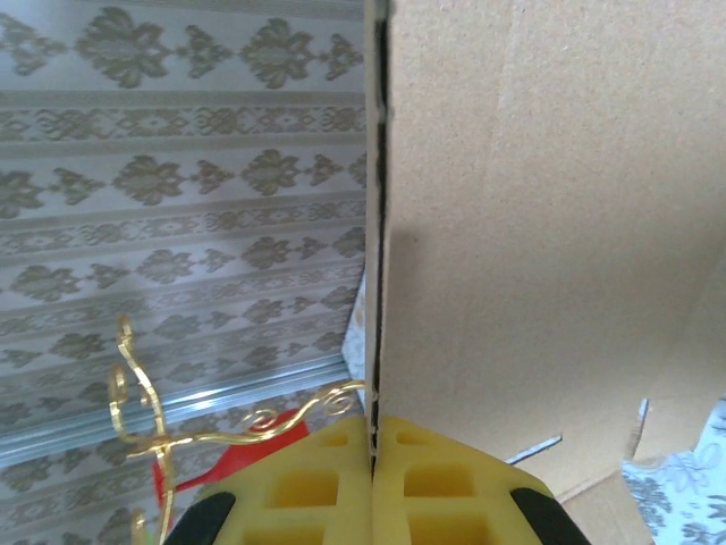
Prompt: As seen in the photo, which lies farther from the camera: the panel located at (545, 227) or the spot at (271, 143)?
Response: The spot at (271, 143), I'd say.

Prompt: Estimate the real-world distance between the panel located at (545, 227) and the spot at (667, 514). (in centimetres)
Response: About 30.3 centimetres.

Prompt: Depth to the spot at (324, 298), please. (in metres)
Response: I'd say 0.774 metres.

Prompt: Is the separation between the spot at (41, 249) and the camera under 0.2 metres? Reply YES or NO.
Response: NO

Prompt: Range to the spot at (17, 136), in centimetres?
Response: Depth: 39.8 centimetres.

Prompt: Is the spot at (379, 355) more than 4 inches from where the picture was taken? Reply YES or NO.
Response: NO

